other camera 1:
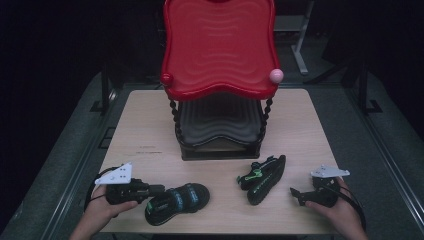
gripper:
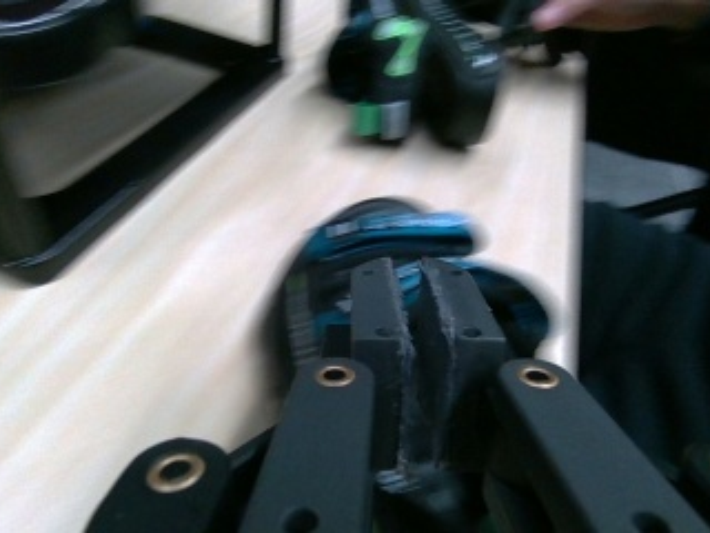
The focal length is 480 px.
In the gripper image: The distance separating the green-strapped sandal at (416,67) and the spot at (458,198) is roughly 0.089 metres.
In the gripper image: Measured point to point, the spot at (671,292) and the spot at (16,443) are 0.405 metres apart.
